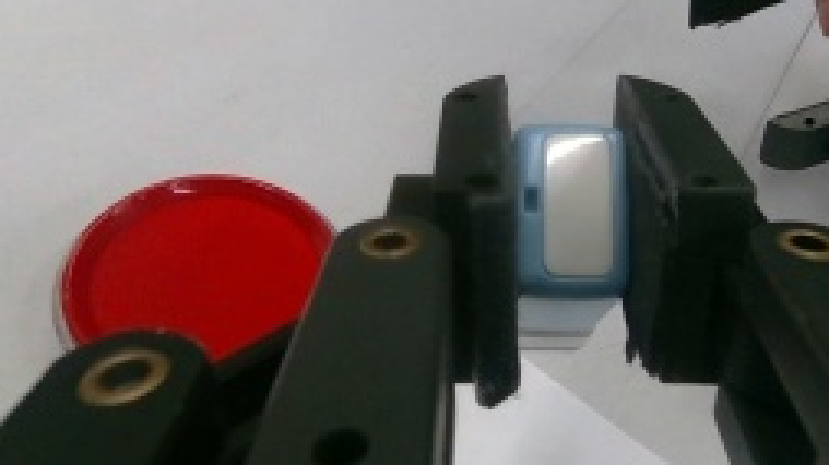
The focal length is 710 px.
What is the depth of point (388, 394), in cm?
5.8
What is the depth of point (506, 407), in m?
0.22
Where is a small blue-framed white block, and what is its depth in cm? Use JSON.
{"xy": [571, 155], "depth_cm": 10.2}
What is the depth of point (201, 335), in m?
0.19
